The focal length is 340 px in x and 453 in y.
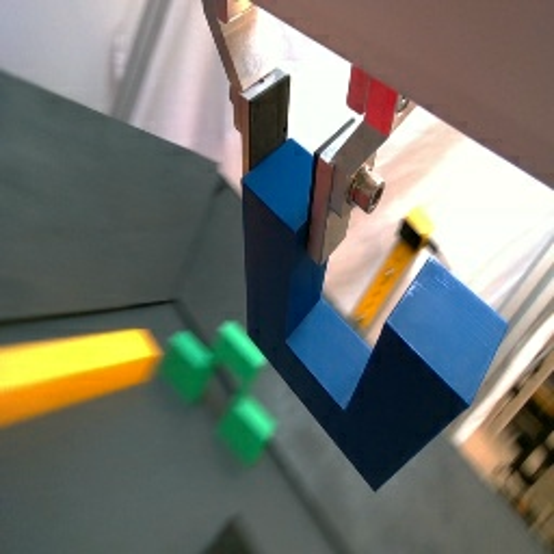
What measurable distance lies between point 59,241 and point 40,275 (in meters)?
0.039

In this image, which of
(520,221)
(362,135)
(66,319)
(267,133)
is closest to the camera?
(362,135)

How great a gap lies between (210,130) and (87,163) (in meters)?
0.459

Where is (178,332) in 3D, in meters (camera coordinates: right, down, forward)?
(-0.146, 0.063, 0.538)

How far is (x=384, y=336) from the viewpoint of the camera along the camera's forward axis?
113 mm

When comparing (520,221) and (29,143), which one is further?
(520,221)

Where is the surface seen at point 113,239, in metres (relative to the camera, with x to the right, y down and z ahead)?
(-0.221, -0.043, 0.475)

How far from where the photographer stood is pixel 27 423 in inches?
12.44

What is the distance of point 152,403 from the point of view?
41.8 centimetres

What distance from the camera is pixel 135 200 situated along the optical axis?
1.663 ft

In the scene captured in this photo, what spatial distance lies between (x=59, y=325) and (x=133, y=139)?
0.227 m

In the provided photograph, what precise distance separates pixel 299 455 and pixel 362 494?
0.094 metres

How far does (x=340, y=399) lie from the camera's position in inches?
6.42

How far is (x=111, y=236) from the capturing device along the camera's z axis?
0.473 m

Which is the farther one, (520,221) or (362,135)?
(520,221)

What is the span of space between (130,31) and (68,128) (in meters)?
0.589

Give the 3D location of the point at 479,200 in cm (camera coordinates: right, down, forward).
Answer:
(35.2, -10.0, 56.7)

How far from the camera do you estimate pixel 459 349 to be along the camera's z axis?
4.12 inches

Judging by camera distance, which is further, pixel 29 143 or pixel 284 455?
pixel 284 455

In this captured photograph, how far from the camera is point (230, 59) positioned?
118 mm

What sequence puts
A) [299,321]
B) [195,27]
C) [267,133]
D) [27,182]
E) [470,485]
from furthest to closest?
[195,27] → [470,485] → [27,182] → [299,321] → [267,133]

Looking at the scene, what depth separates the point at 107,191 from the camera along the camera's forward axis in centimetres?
46.7

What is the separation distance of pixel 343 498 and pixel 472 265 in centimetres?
37.0
